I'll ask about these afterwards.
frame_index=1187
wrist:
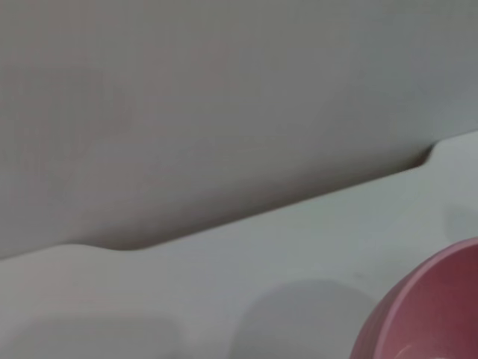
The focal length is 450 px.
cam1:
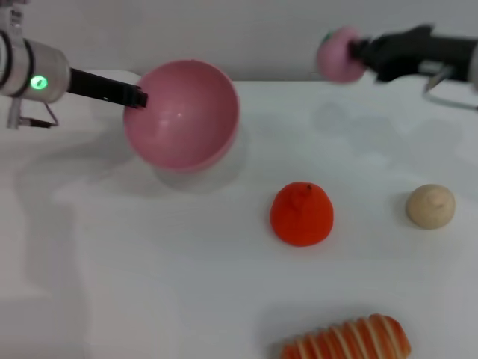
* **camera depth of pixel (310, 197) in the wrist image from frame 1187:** 46.3cm
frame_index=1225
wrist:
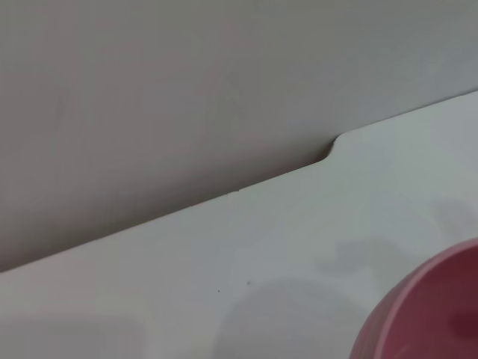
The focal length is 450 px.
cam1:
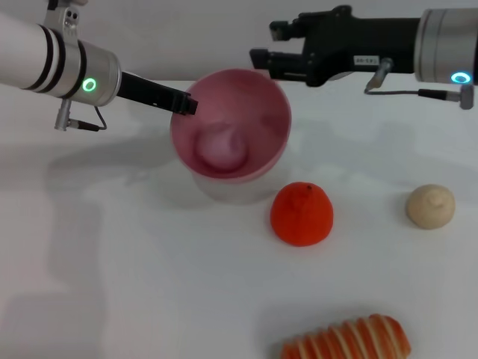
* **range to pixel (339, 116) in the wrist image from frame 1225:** 46.1cm
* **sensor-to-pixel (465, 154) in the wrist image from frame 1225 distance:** 52.2cm
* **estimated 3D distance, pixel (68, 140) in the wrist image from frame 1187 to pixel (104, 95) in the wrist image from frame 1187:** 3.6cm
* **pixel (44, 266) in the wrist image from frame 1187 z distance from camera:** 31.1cm
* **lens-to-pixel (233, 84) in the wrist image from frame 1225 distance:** 32.9cm
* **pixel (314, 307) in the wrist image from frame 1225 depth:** 33.6cm
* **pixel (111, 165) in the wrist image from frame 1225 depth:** 32.0cm
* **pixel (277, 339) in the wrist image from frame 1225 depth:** 31.3cm
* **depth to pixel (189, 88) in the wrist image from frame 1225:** 30.7cm
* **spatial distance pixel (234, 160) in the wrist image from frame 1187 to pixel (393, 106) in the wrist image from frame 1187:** 15.9cm
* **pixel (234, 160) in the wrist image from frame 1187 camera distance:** 35.5cm
